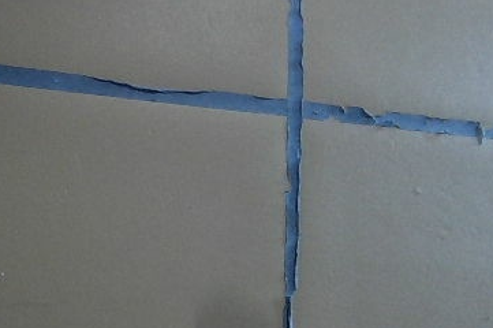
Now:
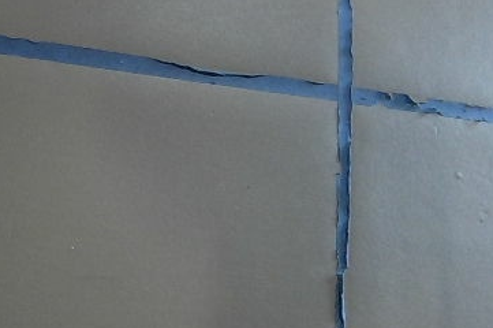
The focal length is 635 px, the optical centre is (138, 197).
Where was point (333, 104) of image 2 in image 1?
[282, 119]
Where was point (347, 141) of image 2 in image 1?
[296, 157]
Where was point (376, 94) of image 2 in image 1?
[328, 108]
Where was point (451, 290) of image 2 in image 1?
[408, 311]
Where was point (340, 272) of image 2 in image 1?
[288, 294]
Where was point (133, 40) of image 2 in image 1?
[67, 58]
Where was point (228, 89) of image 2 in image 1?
[169, 106]
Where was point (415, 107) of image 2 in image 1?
[371, 120]
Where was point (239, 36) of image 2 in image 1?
[181, 51]
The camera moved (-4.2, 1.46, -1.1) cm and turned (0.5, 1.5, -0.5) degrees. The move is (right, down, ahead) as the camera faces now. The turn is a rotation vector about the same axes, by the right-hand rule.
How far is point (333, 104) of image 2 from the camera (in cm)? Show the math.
In image 1: (282, 119)
Lens distortion: small
Corrected for the turn = (282, 119) rotated by (-0.5, -1.5, 0.5) degrees = (265, 126)
Parallax in x = 265 - 333 = -68 px
Pixels from centre = 265 - 138 = 127 px
Depth = (focal length · move right - pixels from centre · move ahead) / parallax = (635 · (-4.2) - 127 · (-1.1)) / (-68) = (-2667 - (-139.7)) / (-68) = -2527.3 / (-68) = 37.2 cm
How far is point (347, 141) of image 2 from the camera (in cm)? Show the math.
In image 1: (296, 157)
Lens distortion: small
Corrected for the turn = (296, 157) rotated by (-0.5, -1.5, 0.5) degrees = (279, 164)
Parallax in x = 279 - 347 = -68 px
Pixels from centre = 279 - 138 = 141 px
Depth = (focal length · move right - pixels from centre · move ahead) / parallax = (635 · (-4.2) - 141 · (-1.1)) / (-68) = (-2667 - (-155.1)) / (-68) = -2511.9 / (-68) = 36.9 cm
